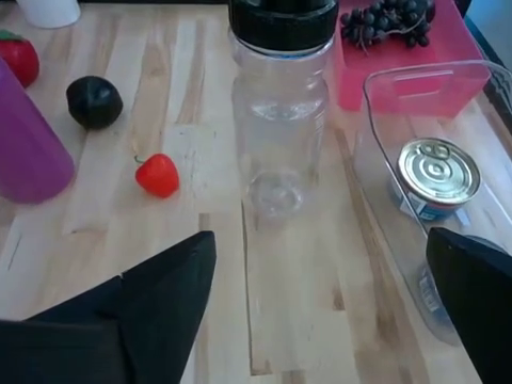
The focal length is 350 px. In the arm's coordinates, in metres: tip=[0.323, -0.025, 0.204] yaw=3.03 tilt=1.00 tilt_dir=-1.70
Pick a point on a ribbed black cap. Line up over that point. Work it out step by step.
Ribbed black cap: pixel (285, 26)
Spot straight below the gripper: (300, 368)
Gap right in the picture ≈ -0.017 m
Gap up in the picture ≈ 0.137 m
Picture right, in the arm's axes = (cos(yaw), sin(yaw)) = (cos(3.03), sin(3.03)) = (-0.994, 0.111)
Picture up, in the arm's axes = (-sin(yaw), cos(yaw)) = (-0.111, -0.994)
Move = gap right * picture right + gap up * picture up = -0.017 * (-0.994, 0.111) + 0.137 * (-0.111, -0.994) = (0.002, -0.138) m
Goal = tip + move = (0.323, -0.025) + (0.002, -0.138) = (0.325, -0.163) m
Length of the move = sqrt(0.002^2 + (-0.138)^2) = 0.138 m
Already lined up (within 0.02 m)? 0.138 >= 0.02, so no
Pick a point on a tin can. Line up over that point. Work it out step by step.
Tin can: pixel (437, 170)
Spot straight below the gripper: (300, 368)
Gap right in the picture ≈ 0.141 m
Gap up in the picture ≈ 0.180 m
Picture right, in the arm's axes = (cos(yaw), sin(yaw)) = (cos(3.03), sin(3.03)) = (-0.994, 0.111)
Picture up, in the arm's axes = (-sin(yaw), cos(yaw)) = (-0.111, -0.994)
Move = gap right * picture right + gap up * picture up = 0.141 * (-0.994, 0.111) + 0.180 * (-0.111, -0.994) = (-0.160, -0.163) m
Goal = tip + move = (0.323, -0.025) + (-0.160, -0.163) = (0.163, -0.188) m
Length of the move = sqrt((-0.160)^2 + (-0.163)^2) = 0.228 m
Already lined up (within 0.02 m)? 0.228 >= 0.02, so no
